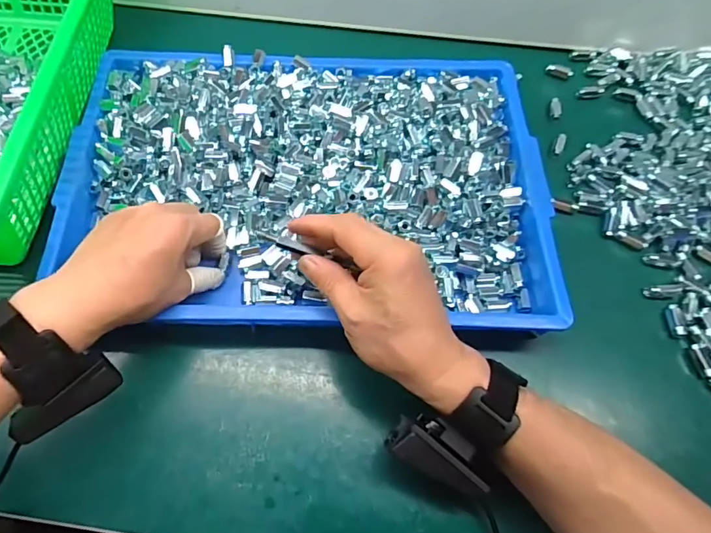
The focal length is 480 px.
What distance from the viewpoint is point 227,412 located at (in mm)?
380

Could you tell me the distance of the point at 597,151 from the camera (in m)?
0.524

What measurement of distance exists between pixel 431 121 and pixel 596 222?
0.614 ft

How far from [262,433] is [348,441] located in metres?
0.068

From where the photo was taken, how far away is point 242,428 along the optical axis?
376mm

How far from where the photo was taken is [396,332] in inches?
12.53

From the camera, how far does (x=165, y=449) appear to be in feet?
1.209

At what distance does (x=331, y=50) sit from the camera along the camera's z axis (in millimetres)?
759

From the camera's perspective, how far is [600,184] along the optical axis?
0.509 metres

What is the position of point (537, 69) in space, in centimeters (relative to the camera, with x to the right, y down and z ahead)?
(21.1, -23.2, 58.6)

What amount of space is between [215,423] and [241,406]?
0.076 ft

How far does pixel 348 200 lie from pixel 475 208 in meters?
0.112

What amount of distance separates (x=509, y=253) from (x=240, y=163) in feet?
0.858

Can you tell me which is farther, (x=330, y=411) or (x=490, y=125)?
(x=490, y=125)

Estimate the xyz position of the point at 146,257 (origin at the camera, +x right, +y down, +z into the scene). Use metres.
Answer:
(-0.144, -0.006, 0.319)

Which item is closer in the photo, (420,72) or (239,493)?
(239,493)

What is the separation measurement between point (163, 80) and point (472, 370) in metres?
0.386

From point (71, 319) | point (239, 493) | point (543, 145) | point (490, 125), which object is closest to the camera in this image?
point (71, 319)

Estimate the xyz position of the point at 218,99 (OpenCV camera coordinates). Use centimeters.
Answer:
(-13.3, -16.1, 45.1)

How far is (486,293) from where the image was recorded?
0.440 meters

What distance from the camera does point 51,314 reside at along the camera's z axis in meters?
0.280

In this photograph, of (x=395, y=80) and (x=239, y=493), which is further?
(x=395, y=80)

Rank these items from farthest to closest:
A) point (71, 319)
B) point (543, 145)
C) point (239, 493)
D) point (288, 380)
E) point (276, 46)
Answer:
point (276, 46) → point (543, 145) → point (288, 380) → point (239, 493) → point (71, 319)
